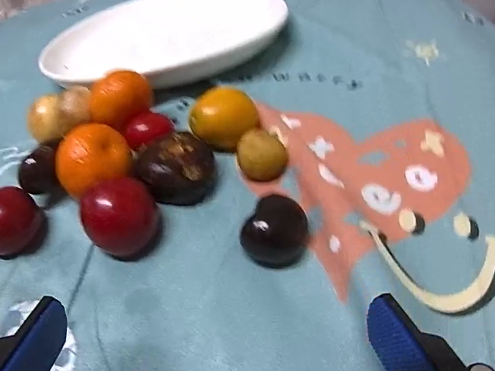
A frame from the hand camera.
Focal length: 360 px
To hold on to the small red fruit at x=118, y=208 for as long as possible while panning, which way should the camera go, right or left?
left
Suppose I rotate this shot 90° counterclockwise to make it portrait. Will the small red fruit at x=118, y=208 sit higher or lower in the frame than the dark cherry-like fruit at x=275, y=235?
lower
